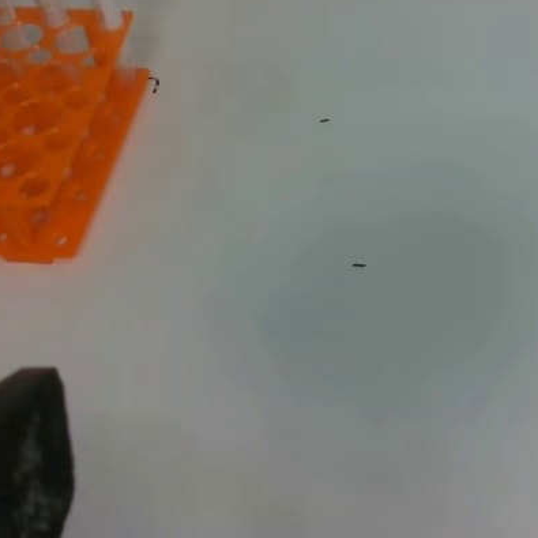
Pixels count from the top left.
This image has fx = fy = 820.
Query: How far back from the lens is the orange rack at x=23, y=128? Round it.
Result: 20 inches.
Query: do i go right to grab the orange rack? (Y/N)
Result: N.
